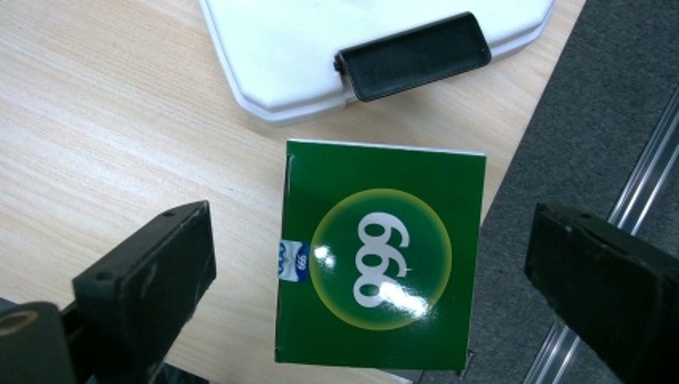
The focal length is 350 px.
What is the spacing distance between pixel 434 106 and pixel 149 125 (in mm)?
165

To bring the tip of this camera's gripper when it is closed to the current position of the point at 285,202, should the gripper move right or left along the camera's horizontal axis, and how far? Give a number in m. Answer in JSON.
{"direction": "left", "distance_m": 0.028}

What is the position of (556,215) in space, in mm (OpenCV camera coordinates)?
(50, 5, 80)

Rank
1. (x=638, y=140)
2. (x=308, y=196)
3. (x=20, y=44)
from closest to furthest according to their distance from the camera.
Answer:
(x=308, y=196)
(x=20, y=44)
(x=638, y=140)

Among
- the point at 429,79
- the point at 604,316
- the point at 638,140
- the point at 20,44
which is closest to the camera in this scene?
the point at 604,316

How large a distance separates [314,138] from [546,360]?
101.3 cm

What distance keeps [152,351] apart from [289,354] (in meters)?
0.07

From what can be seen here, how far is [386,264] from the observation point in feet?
0.43

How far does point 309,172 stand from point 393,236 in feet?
0.13

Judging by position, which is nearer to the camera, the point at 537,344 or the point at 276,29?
the point at 276,29

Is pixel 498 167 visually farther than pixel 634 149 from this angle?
No

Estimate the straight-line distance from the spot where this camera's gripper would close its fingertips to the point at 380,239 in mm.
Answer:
22

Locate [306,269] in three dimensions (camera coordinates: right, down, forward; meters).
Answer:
(-0.012, 0.029, 0.130)

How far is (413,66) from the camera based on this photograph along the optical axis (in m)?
0.16

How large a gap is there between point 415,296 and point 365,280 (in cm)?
2.0

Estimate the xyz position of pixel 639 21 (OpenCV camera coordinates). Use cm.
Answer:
(73.2, -41.4, 84.3)

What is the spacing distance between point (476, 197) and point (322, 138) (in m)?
0.10

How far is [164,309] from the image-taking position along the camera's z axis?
70mm

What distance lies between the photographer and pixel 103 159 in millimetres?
199

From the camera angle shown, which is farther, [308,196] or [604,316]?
[308,196]

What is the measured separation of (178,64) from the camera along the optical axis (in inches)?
7.76

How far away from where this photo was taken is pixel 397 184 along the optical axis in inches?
5.07

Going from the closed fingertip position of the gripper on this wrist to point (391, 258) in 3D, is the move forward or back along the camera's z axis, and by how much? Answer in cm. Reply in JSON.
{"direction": "forward", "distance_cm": 1.8}

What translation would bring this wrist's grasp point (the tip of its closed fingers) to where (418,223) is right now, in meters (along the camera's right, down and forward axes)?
(0.021, 0.005, 0.017)

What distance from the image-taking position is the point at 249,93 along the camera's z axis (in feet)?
0.57

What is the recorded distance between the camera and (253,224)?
0.20 m

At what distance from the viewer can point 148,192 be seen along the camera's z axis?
20.1 cm
